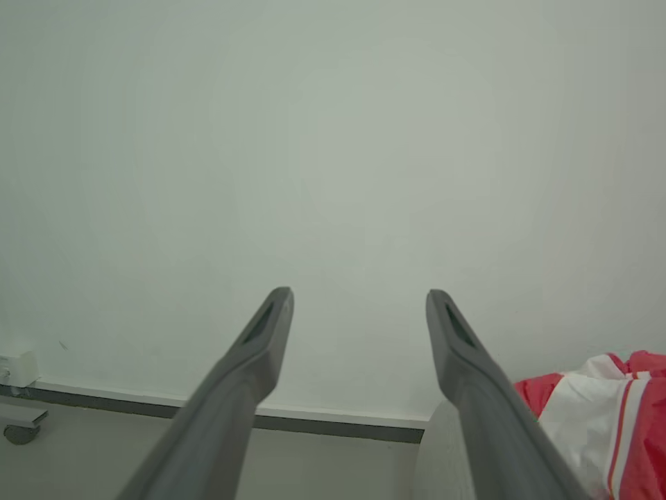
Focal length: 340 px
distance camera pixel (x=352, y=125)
24.4 inches
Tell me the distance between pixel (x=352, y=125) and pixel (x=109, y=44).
18.7 inches
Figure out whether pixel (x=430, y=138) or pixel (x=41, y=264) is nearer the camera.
Pixel (x=430, y=138)
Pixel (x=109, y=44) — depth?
26.4 inches
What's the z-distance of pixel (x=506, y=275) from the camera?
24.4 inches
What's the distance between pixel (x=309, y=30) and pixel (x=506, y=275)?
22.0 inches
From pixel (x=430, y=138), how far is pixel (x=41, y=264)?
35.6 inches
